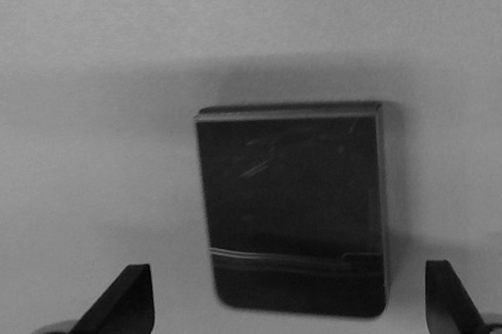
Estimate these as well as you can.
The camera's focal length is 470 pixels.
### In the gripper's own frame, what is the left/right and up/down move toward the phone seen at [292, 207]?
right by 0.00 metres, up by 0.02 metres

